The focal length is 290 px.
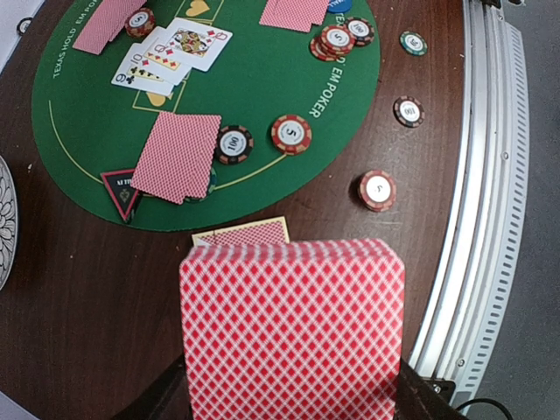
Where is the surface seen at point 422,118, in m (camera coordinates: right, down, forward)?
(0.159, -0.119, 0.311)

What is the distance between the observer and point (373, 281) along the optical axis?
0.076 meters

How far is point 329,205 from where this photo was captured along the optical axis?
0.986 feet

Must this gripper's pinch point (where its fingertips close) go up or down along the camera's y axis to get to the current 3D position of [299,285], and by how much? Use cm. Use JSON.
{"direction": "up", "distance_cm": 3.5}

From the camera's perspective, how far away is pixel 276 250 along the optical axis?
85 millimetres

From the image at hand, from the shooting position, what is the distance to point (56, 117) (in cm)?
28.5

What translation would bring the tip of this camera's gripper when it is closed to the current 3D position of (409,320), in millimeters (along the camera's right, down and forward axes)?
(135, 61, 206)

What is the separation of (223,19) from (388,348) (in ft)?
1.256

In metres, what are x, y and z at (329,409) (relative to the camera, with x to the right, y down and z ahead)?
(0.012, 0.057, 0.075)

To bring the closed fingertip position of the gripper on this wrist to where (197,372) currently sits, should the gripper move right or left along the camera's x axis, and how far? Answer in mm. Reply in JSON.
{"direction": "left", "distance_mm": 28}

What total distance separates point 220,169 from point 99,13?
0.312 metres

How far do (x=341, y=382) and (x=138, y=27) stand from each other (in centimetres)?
40.6

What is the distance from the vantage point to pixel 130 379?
27.5 centimetres

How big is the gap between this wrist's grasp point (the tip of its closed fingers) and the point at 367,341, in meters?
0.033

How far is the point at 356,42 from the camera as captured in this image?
306mm

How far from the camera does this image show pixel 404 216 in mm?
305

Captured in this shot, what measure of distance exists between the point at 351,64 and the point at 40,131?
1.337 feet

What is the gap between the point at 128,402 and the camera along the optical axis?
0.272 m

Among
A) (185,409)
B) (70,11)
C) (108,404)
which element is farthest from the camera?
(70,11)

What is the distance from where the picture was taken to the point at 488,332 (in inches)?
11.80

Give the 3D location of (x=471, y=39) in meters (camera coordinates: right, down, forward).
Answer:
(0.278, -0.271, 0.330)

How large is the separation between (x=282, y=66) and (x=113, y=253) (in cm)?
28.1

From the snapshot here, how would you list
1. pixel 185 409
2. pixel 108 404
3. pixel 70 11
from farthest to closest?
pixel 70 11 → pixel 108 404 → pixel 185 409

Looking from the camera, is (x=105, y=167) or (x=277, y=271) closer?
(x=277, y=271)

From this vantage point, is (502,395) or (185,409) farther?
(502,395)

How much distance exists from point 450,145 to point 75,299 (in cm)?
48.5
